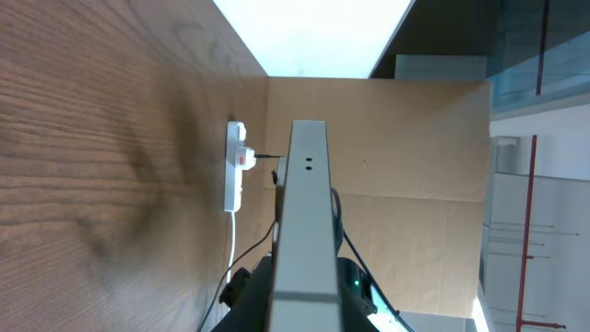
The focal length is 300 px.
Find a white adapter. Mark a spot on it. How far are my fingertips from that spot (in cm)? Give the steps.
Where the fingertips would meet: at (294, 272), depth ≈ 9.5 cm
White adapter: at (241, 160), depth ≈ 65.7 cm
Ahead = object depth - fingertip depth = 65.7 - 9.5 = 56.2 cm
Right of the fingertips ≈ -12.3 cm
Down from the fingertips ≈ -4.8 cm
Distance = sqrt(ahead^2 + right^2 + down^2) = sqrt(56.2^2 + (-12.3)^2 + (-4.8)^2) = 57.7 cm
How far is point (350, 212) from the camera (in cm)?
106.0
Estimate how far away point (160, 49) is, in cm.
38.8
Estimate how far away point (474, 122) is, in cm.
100.1
